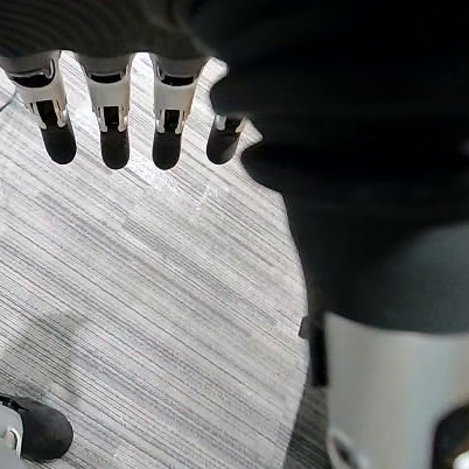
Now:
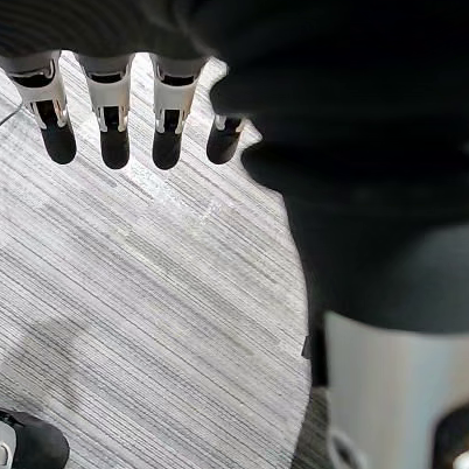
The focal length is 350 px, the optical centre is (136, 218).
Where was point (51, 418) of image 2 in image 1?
[54, 402]
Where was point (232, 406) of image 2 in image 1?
[231, 386]
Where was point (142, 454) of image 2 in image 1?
[145, 434]
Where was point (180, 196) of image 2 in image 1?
[176, 182]
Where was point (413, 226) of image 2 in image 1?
on the gripper
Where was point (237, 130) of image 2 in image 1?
on the gripper
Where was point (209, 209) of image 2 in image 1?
[205, 194]
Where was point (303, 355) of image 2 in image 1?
[300, 335]
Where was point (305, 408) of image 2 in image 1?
[302, 387]
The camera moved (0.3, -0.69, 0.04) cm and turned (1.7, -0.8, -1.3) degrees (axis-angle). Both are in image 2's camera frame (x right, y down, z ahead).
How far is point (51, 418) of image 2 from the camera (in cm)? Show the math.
Match in image 1: (54, 402)
Lens distortion: small
Without the rotation = (54, 402) rotated by (-1.7, 0.8, 1.3) degrees = (54, 413)
Shift in y = 413 - 418 = -5 px, too small to triangulate
Depth by eye ≈ 52.7 cm
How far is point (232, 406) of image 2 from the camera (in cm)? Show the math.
Match in image 1: (231, 386)
Lens distortion: small
Without the rotation = (231, 386) rotated by (-1.7, 0.8, 1.3) degrees = (234, 402)
Shift in y = 402 - 406 = -4 px, too small to triangulate
Depth by eye ≈ 62.9 cm
